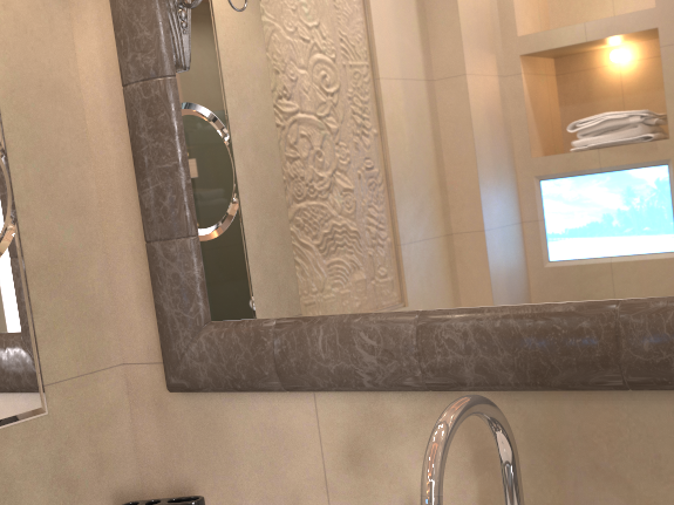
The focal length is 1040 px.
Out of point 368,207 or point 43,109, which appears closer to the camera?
point 368,207

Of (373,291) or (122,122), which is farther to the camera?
(122,122)

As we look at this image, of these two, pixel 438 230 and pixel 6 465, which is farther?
pixel 6 465

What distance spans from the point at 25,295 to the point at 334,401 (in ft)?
1.50

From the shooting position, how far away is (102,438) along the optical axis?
1541 mm

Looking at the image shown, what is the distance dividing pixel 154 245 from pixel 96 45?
32 centimetres

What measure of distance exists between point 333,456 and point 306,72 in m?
0.50

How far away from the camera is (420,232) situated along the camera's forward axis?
1241 mm

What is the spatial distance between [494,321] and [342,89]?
34 cm

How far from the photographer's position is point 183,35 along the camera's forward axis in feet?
4.64

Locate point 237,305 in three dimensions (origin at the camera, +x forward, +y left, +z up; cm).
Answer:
(142, 14, -7)

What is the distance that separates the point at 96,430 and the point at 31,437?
4.6 inches

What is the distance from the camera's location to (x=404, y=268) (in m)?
1.26

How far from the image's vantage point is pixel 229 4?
1365 mm

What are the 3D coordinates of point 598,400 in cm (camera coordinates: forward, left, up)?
(116, -29, -17)

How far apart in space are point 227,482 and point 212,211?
15.5 inches

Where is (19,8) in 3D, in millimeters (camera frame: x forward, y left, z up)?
(1484, 446, 342)

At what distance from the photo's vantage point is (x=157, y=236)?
1.46 metres

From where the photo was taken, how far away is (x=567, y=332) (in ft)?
3.70

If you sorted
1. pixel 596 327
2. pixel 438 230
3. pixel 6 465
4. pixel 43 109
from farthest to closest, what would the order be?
pixel 43 109
pixel 6 465
pixel 438 230
pixel 596 327

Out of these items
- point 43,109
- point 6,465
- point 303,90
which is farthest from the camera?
point 43,109

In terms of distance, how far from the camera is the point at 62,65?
154cm

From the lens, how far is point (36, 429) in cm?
145
